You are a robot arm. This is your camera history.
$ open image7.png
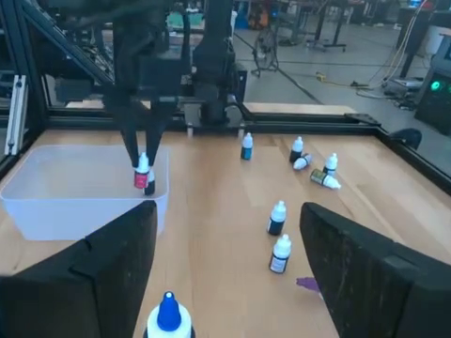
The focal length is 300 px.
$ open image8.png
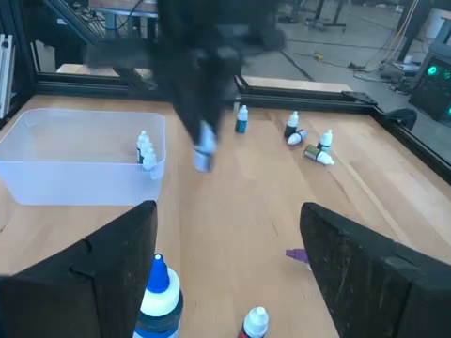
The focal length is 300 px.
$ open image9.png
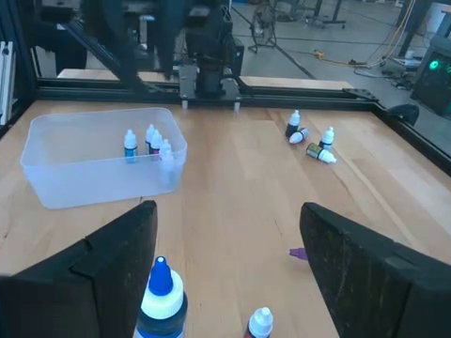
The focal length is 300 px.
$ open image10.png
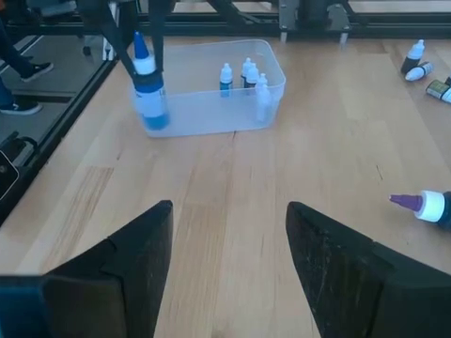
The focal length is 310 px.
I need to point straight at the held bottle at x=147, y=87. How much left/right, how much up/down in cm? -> left by 7.2, up by 2.0
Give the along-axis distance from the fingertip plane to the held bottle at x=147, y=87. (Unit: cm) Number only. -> 25.0
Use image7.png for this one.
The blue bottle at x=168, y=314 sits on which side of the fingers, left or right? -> left
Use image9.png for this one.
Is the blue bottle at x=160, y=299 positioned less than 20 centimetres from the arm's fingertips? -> yes
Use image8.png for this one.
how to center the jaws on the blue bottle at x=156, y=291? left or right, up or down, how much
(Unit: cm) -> left by 3.8, down by 7.5
